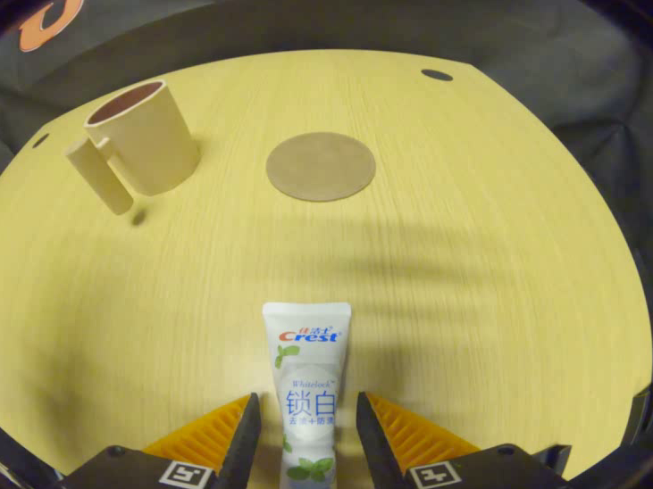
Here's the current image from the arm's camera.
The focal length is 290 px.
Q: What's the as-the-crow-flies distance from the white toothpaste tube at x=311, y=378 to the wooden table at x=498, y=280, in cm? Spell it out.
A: Fourteen centimetres
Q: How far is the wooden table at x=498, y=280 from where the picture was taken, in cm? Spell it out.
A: Seventeen centimetres
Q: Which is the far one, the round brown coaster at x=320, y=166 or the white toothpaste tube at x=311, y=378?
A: The round brown coaster
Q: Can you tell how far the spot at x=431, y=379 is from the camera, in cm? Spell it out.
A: Fourteen centimetres
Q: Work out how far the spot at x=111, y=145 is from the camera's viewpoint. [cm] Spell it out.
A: Fifteen centimetres
